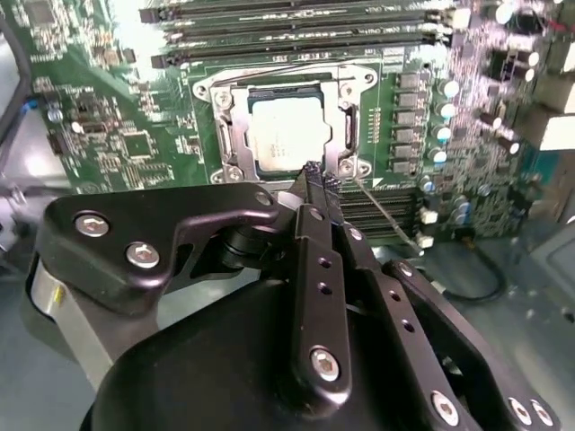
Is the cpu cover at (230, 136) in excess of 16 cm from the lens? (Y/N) Y
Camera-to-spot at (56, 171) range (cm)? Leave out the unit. 24.0
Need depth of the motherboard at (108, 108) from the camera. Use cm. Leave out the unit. 20.5
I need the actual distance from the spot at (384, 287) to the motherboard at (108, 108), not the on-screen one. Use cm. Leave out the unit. 18.8
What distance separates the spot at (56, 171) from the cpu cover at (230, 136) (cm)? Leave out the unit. 12.9
